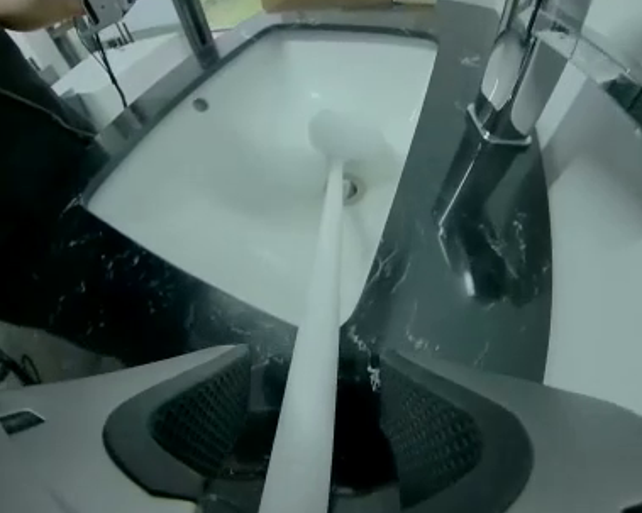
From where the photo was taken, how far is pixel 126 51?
1277 mm

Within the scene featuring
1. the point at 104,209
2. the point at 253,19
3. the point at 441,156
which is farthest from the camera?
the point at 253,19

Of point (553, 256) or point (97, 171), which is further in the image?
point (97, 171)

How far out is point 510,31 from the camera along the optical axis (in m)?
0.118

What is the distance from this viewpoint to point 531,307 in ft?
0.460

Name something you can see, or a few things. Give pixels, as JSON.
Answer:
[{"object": "handle", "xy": [314, 330]}]

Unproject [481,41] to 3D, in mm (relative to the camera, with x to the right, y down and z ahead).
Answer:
(276, -351, 296)

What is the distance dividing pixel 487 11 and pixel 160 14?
2121mm

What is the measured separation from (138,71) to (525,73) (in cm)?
203.6

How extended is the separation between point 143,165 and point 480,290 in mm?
368

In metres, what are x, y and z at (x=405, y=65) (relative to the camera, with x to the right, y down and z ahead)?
(0.135, -0.294, 0.320)

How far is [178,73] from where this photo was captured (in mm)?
323

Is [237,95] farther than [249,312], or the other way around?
[237,95]

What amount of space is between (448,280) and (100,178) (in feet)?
1.217

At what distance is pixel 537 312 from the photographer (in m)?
0.138

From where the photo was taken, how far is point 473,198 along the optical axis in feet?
0.581

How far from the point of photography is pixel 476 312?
0.475 feet

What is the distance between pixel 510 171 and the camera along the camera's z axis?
18.4 cm
